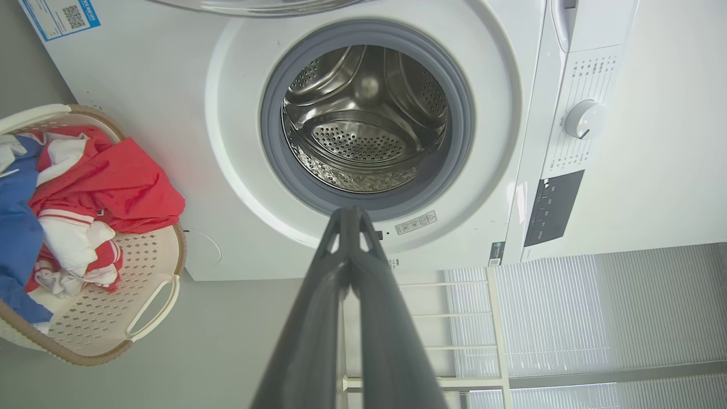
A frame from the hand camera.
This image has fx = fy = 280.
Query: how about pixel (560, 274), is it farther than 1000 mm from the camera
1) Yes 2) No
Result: 1
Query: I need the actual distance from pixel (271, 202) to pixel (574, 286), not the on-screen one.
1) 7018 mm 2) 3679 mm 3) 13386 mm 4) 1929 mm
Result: 4
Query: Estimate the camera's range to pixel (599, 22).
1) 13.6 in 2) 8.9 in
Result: 1
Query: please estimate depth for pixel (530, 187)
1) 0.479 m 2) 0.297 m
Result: 1
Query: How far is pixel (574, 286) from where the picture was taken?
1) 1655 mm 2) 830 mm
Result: 1
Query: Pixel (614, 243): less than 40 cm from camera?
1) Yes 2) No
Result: 2
